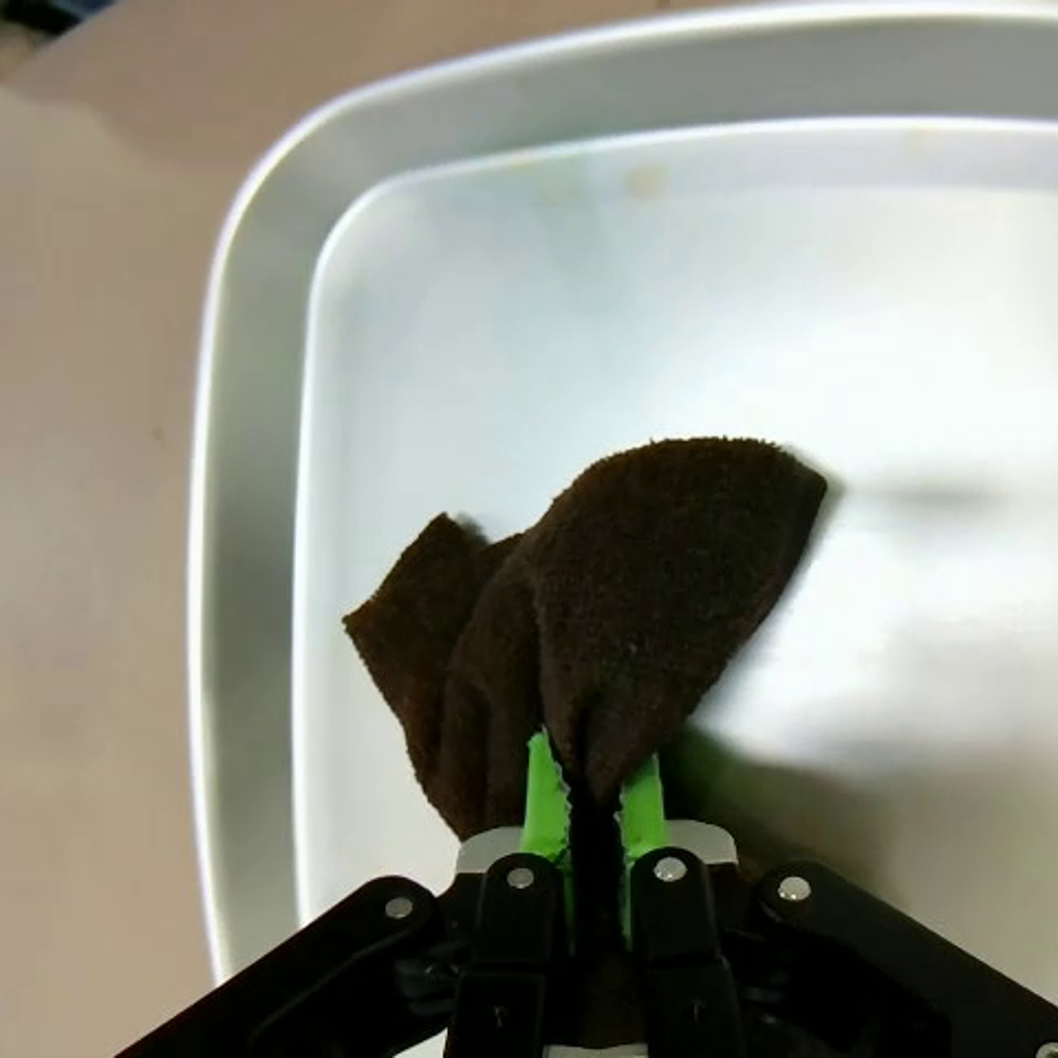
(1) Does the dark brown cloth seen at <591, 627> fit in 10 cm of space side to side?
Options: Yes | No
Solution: Yes
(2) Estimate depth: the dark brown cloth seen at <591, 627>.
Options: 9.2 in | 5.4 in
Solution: 5.4 in
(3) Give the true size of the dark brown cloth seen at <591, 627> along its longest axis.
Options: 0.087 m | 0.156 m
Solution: 0.087 m
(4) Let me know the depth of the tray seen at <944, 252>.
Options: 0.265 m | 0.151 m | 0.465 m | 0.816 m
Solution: 0.151 m
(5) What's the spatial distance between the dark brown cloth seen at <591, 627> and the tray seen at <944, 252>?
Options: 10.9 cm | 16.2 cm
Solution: 10.9 cm
